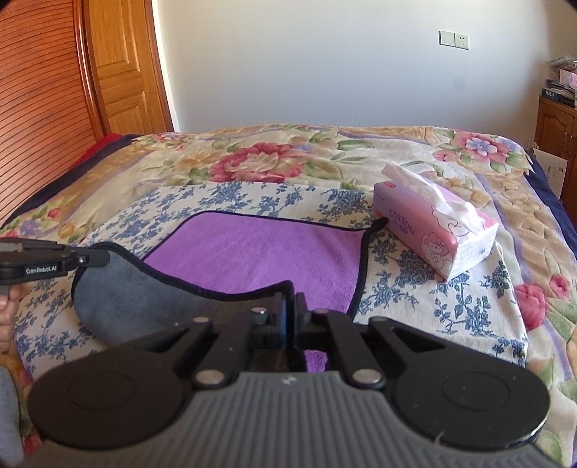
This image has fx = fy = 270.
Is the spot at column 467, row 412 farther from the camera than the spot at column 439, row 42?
No.

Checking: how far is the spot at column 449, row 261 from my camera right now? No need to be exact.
25 cm.

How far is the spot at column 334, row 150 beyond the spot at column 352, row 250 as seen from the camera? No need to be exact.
36 cm.

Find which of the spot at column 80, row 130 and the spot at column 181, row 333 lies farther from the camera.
The spot at column 80, row 130.

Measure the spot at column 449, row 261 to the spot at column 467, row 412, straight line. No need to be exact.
25 cm.

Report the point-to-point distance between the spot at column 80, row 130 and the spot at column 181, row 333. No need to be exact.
112 cm.

